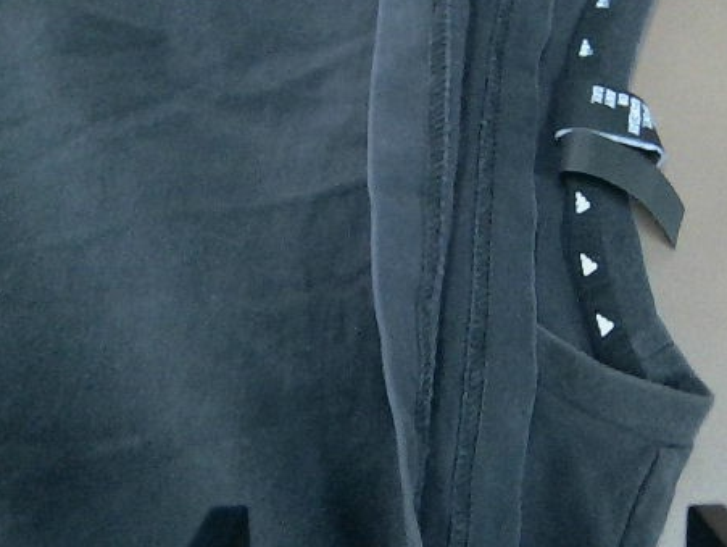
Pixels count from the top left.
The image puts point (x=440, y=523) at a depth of 194 mm.
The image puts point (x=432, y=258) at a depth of 211 mm.
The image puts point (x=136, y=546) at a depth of 194 mm.
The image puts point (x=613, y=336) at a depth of 222 mm.
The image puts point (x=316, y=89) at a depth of 240 mm.
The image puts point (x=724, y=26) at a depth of 281 mm.
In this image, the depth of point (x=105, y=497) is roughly 196 mm.
